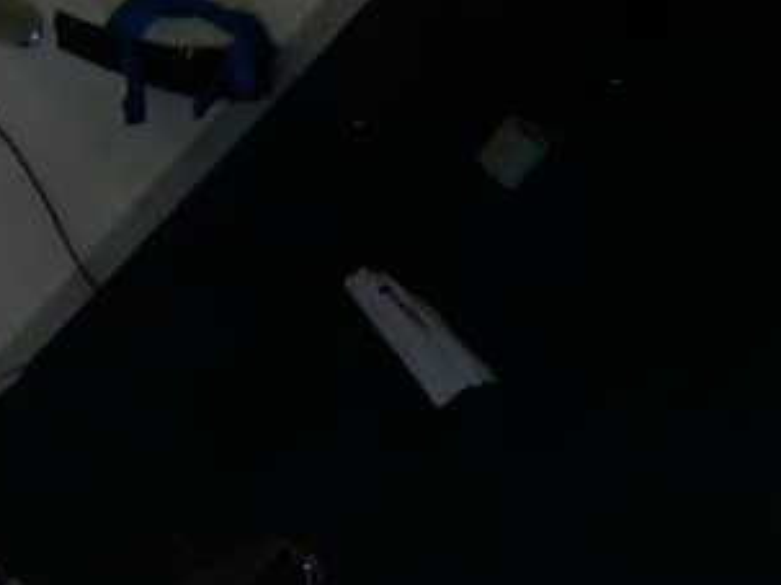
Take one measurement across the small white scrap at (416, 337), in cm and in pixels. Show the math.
Physical size ≈ 7.5 cm
Opposite edges: (357, 273), (465, 390)
Size in pixels = √((465 − 357)² + (390 − 273)²) = 159 px
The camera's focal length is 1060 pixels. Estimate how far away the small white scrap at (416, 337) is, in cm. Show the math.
Depth = focal length × physical size / size in pixels = 1060 × 7.5 / 159 = 50.0 cm
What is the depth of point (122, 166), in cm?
49.5
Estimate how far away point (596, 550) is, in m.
0.53
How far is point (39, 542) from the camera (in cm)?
58.5
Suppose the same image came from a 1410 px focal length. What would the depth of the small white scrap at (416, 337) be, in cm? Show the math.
Depth = focal length × physical size / size in pixels = 1410 × 7.5 / 159 = 66.5 cm
